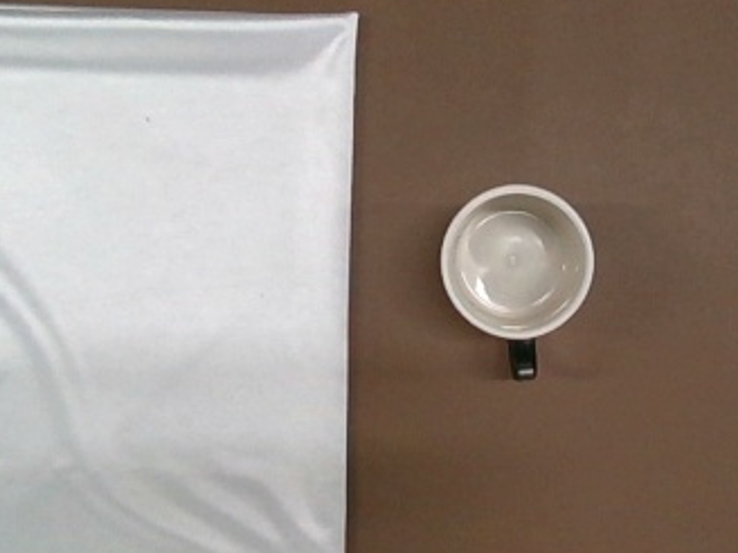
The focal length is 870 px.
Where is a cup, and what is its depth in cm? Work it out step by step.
Position in the image: (516, 257)
Edge pixels: (466, 318), (581, 223)
Span in the image = sqrt((581 - 466)^2 + (318 - 223)^2) = 149 px
Real span ≈ 10.1 cm
Distance from the camera = focal length * real span / span in the image = 870 * 10.1 / 149 = 59.0 cm
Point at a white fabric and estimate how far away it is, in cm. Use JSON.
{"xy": [57, 228], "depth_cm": 62.2}
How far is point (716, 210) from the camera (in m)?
0.62
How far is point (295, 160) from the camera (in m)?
0.62
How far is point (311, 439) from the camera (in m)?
0.63
